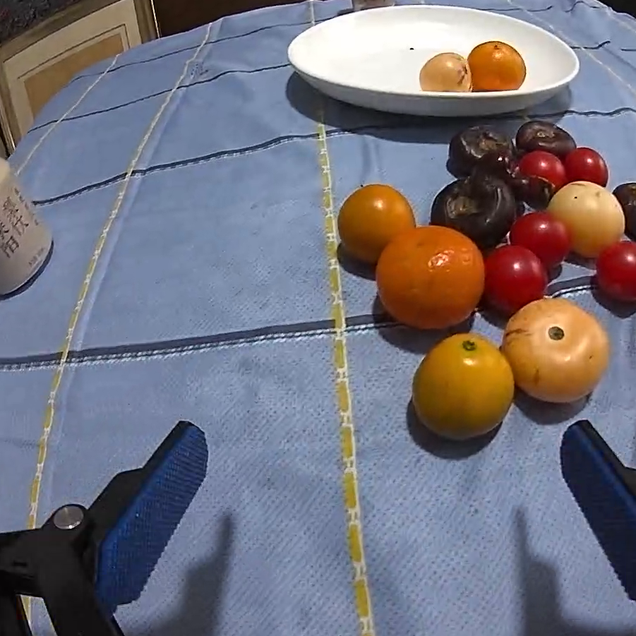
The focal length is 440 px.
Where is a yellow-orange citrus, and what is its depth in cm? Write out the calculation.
Location: (464, 386)
Endpoints: (434, 432), (493, 344)
Apparent size = √((493 − 434)² + (432 − 344)²) = 106 px
Real size ≈ 3.7 cm
Depth = focal length × real size ÷ apparent size = 440 × 3.7 ÷ 106 = 15.4 cm
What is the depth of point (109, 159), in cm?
30.7
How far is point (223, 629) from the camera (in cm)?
11.6
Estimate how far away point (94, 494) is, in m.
0.146
